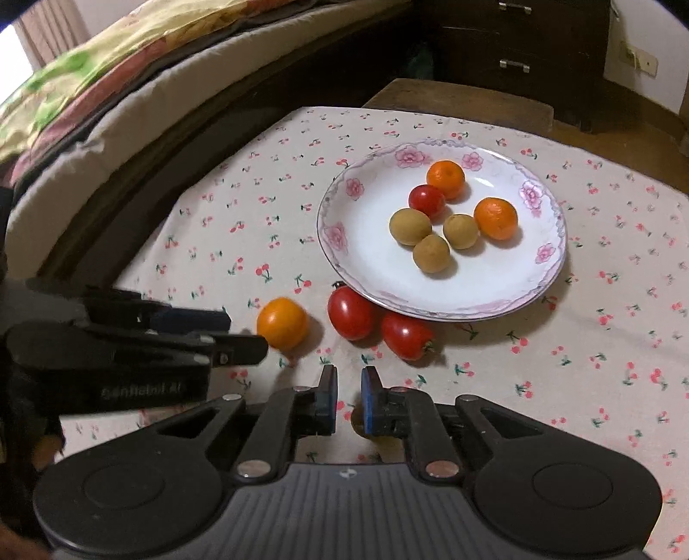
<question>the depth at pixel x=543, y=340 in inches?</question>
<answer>7 inches</answer>
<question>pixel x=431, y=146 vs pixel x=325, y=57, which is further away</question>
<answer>pixel x=325, y=57</answer>
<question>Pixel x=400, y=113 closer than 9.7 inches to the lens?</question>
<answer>nope</answer>
